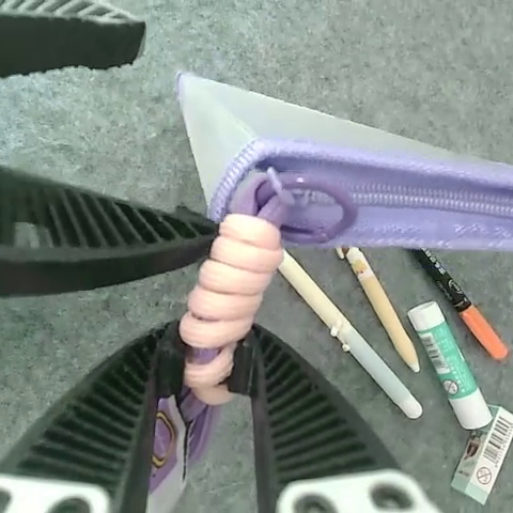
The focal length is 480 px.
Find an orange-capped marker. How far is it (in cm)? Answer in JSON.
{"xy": [470, 314], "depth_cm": 31.4}
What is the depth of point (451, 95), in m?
0.366
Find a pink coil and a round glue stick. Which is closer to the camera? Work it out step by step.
Pink coil: pixel (226, 298), depth ≈ 10.3 cm
Round glue stick: pixel (465, 398), depth ≈ 30.2 cm
Comparison: 10.3 < 30.2
Closer: pink coil
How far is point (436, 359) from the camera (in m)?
0.310
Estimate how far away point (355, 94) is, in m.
0.352
